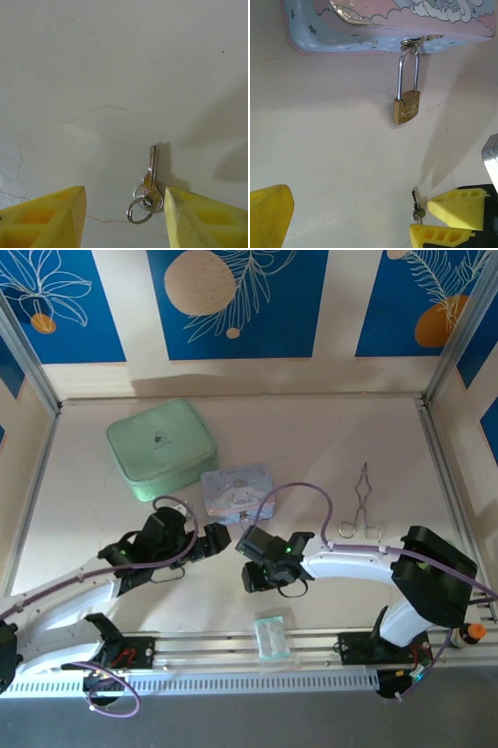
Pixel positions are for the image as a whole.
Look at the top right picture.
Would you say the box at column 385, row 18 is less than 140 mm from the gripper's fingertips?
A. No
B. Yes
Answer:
B. Yes
